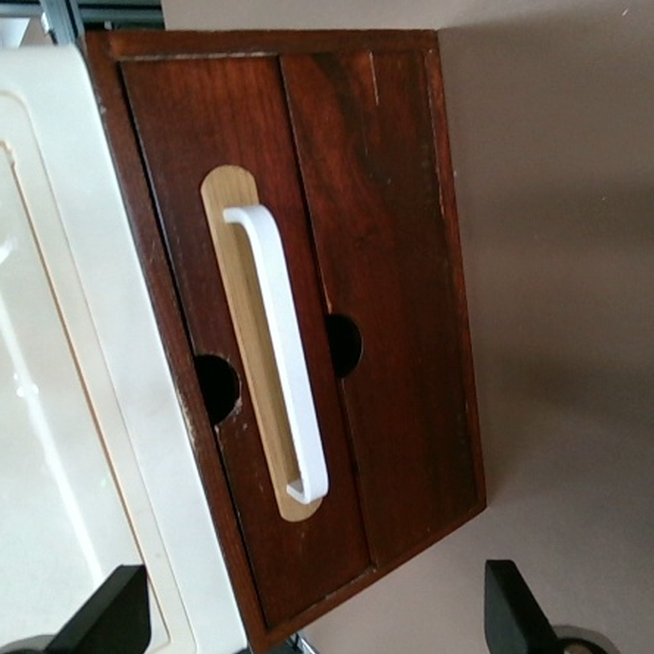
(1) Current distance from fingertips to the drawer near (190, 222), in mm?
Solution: The drawer near (190, 222) is 184 millimeters away.
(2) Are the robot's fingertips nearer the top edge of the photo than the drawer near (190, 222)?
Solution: No.
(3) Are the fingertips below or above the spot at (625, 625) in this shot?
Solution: In the shot, the fingertips are above the spot at (625, 625).
